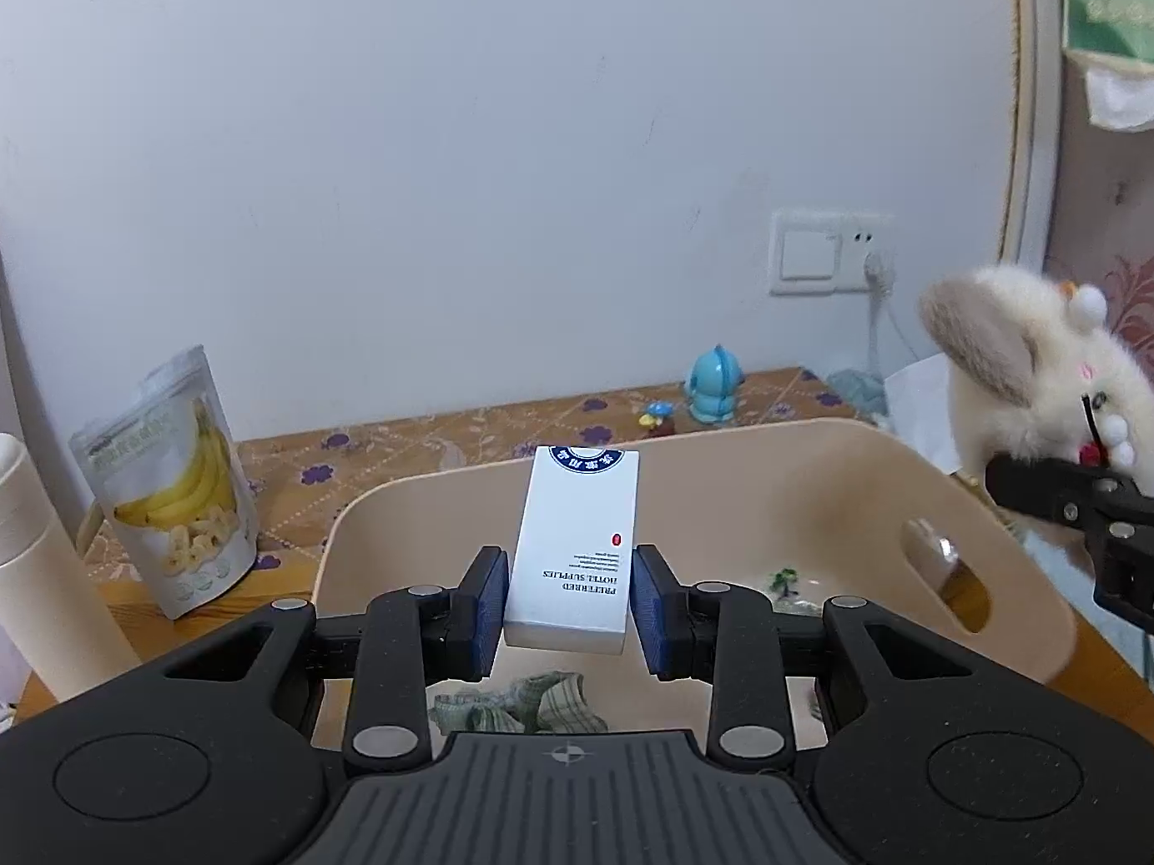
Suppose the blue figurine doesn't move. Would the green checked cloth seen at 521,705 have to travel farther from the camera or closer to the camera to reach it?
farther
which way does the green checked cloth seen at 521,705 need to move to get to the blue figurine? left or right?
right
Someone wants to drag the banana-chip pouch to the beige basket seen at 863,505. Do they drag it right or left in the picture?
right
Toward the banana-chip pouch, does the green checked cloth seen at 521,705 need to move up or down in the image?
up
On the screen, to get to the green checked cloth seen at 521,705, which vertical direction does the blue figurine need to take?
down
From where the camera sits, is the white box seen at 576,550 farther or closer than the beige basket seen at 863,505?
closer
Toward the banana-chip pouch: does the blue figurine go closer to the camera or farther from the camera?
closer
